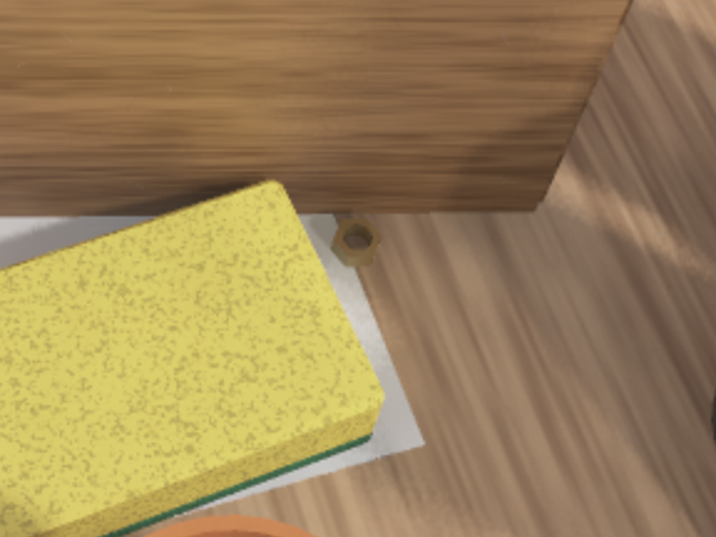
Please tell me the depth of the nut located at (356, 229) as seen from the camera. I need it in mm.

around 434 millimetres

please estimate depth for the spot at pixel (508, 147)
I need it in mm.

around 414 millimetres

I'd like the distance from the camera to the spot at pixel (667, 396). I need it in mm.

around 425 millimetres

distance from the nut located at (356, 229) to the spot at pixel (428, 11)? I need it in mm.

around 96 millimetres

